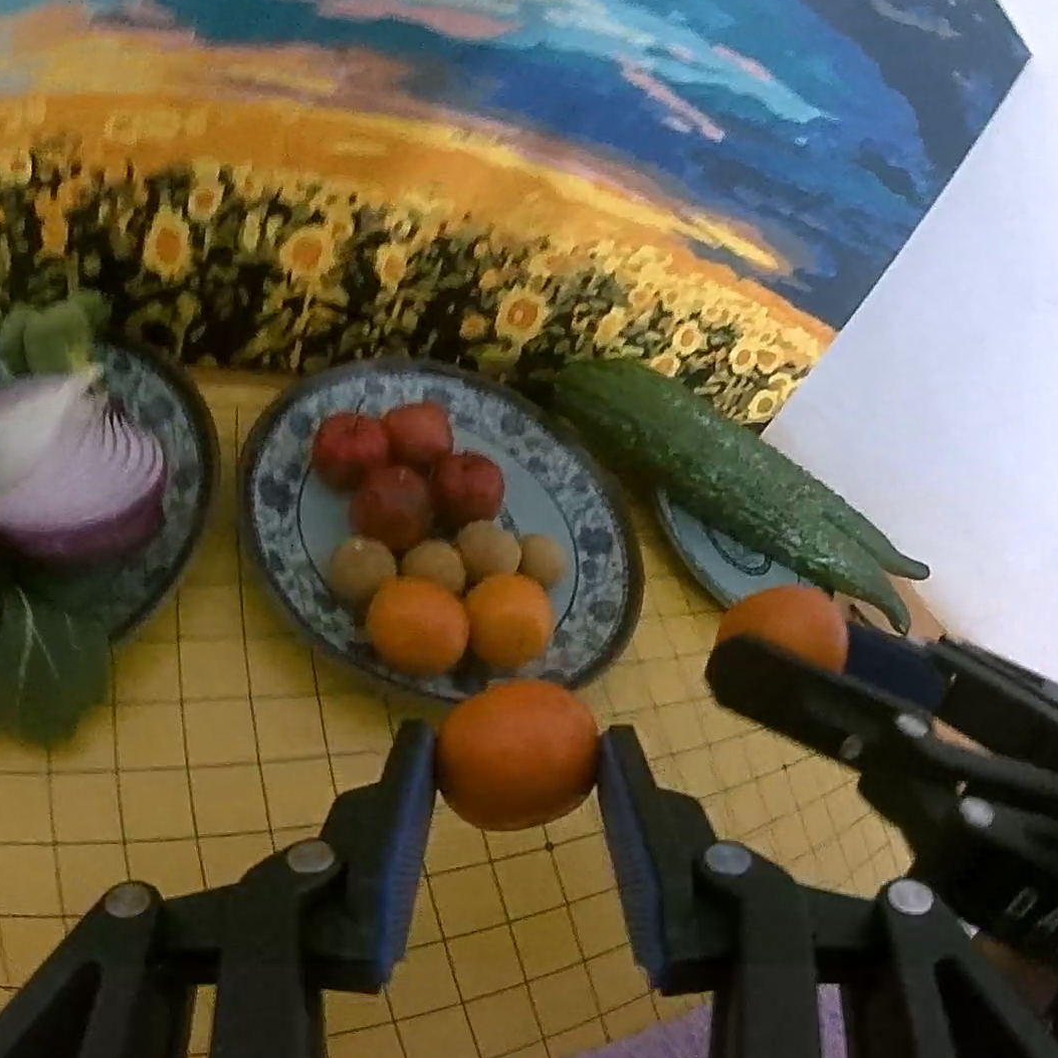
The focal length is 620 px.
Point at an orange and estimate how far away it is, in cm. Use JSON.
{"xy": [516, 751], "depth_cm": 10.9}
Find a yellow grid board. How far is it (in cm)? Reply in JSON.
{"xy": [221, 751], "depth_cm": 17.6}
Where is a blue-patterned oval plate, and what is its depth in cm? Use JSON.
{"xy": [556, 492], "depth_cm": 29.6}
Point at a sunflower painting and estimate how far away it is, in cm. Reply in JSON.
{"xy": [522, 134], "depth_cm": 20.9}
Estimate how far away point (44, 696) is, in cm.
13.5
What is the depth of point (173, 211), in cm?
19.1
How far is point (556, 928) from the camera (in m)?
0.191
